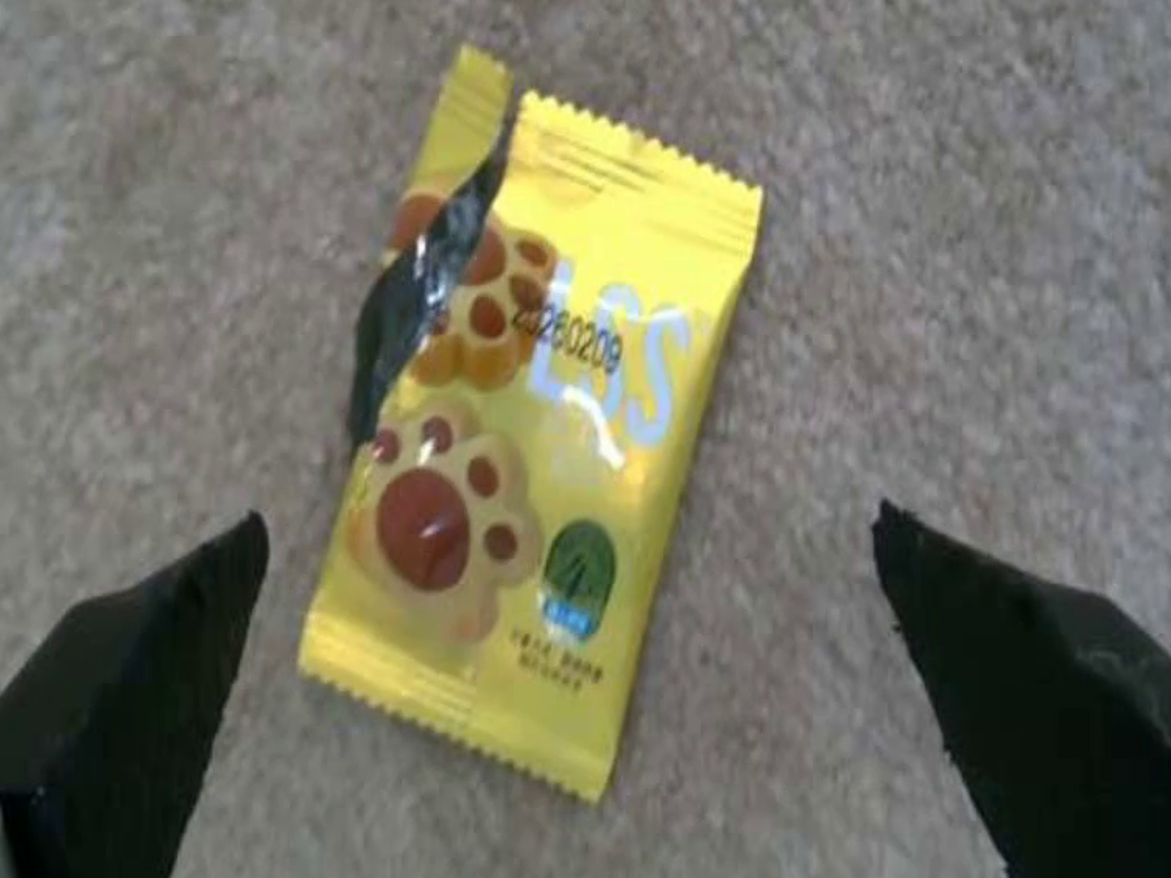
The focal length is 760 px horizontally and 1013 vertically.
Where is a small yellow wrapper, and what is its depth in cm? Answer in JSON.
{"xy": [547, 436], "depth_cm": 12.4}
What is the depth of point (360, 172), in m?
0.128
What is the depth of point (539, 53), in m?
0.123
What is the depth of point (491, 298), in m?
0.123
